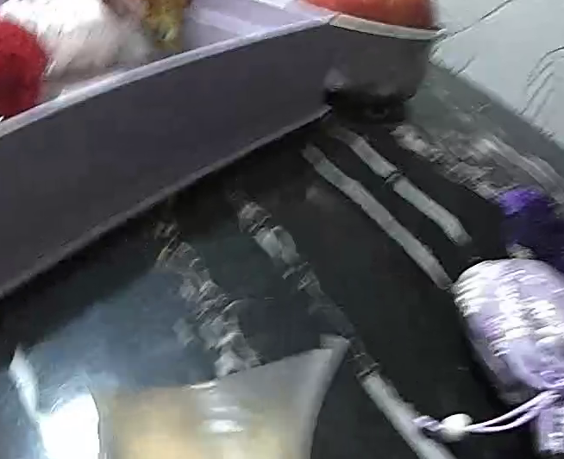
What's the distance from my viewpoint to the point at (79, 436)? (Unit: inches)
5.0 inches
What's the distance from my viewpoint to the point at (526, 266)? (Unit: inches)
6.9 inches
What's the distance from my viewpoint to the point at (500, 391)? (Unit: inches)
6.1 inches
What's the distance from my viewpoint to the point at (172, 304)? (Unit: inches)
6.7 inches
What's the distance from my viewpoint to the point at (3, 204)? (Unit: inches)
5.9 inches
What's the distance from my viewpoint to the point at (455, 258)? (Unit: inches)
8.5 inches
